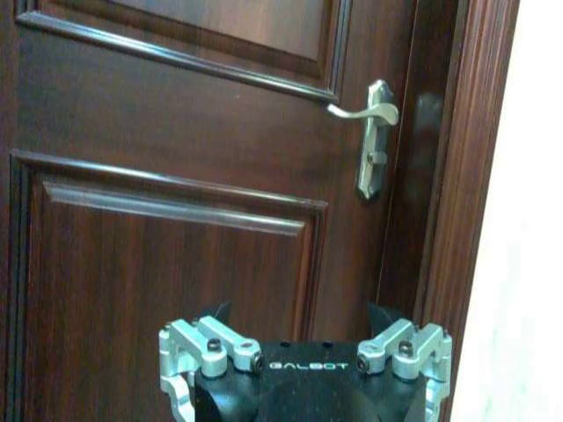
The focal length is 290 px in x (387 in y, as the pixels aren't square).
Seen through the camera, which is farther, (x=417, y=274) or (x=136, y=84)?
(x=417, y=274)

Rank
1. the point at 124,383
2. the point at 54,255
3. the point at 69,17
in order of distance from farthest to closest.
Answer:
the point at 124,383 > the point at 54,255 > the point at 69,17

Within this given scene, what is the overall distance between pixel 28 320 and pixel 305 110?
1.535 ft

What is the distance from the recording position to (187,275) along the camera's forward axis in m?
0.440

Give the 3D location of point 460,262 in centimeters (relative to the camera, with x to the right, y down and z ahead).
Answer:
(24.3, 5.0, 39.6)

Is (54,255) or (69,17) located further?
(54,255)

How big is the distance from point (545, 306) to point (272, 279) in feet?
1.511

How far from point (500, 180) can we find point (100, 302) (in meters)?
0.619

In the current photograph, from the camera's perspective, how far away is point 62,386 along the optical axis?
420mm

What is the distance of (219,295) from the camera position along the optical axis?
45.4cm

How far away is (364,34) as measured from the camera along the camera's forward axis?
1.501 ft

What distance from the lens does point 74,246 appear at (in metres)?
0.402

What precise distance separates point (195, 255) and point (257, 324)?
0.134 meters

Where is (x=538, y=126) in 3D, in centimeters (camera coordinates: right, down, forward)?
(38.8, -10.2, 43.6)

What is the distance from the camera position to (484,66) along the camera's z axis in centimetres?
38.0

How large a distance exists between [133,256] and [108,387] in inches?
6.39

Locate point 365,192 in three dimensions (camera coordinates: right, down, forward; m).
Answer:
(0.131, -0.028, 0.477)

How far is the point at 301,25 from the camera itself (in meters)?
0.438

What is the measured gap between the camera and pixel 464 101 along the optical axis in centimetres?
38.4

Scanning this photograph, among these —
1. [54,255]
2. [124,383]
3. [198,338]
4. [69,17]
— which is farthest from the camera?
[124,383]

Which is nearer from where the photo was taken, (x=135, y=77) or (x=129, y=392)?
(x=135, y=77)

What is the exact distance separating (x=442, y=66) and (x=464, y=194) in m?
0.143

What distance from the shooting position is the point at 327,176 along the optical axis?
0.468 metres
